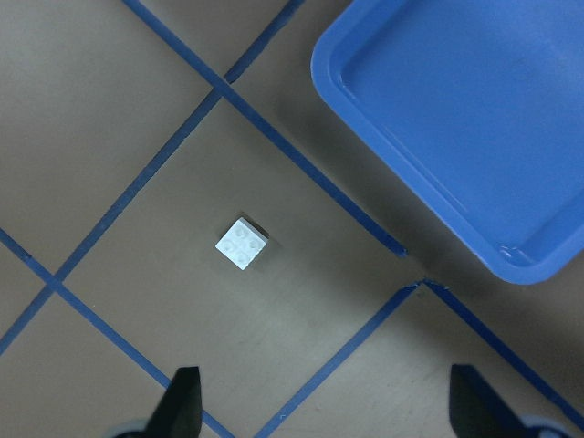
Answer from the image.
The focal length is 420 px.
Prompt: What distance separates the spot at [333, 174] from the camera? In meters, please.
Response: About 0.369 meters.

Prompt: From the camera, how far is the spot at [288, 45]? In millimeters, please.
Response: Estimated at 357 millimeters.

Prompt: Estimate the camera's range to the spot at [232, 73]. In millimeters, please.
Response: Around 363 millimeters.

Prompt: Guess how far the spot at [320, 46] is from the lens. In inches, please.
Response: Roughly 12.7 inches.

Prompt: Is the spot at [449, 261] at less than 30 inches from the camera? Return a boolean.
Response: true

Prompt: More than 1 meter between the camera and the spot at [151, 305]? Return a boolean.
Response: false

